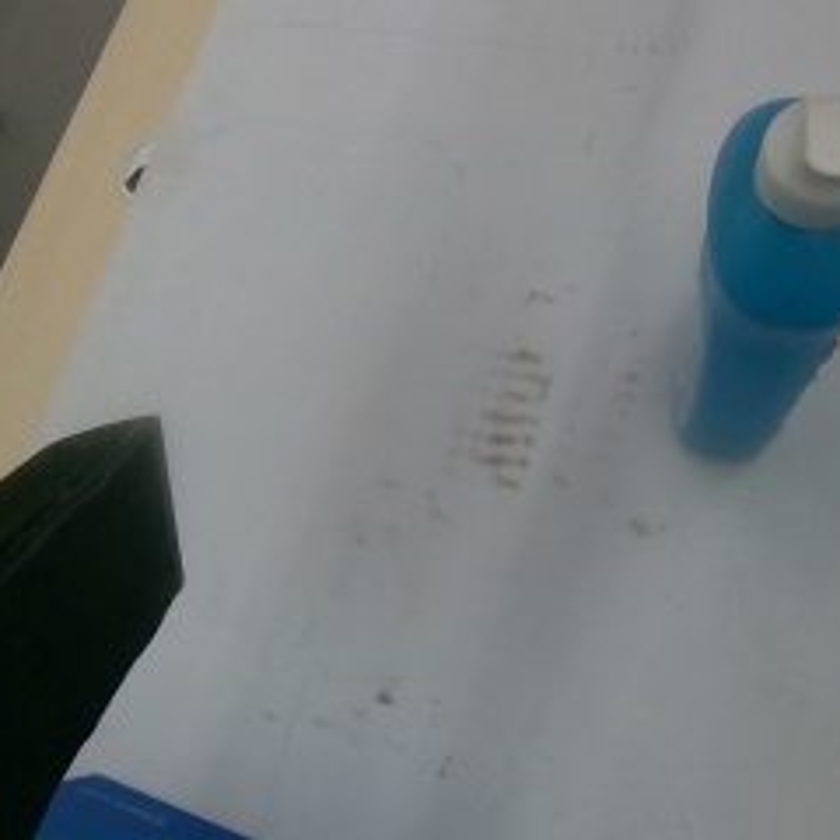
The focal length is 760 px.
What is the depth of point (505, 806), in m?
0.336
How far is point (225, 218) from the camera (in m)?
0.452
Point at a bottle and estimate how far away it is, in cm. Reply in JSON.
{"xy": [803, 201], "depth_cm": 19.3}
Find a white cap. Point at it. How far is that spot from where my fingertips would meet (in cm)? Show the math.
Where the fingertips would meet: pixel (520, 470), depth ≈ 11.4 cm
White cap: pixel (827, 152), depth ≈ 18.3 cm
Ahead = object depth − fingertip depth = 18.3 − 11.4 = 6.9 cm
Right of the fingertips ≈ 8.0 cm
Down from the fingertips ≈ -7.2 cm
Total distance = √(ahead² + right² + down²) = √(6.9² + 8.0² + (-7.2)²) = 12.8 cm
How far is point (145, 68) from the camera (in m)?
0.520
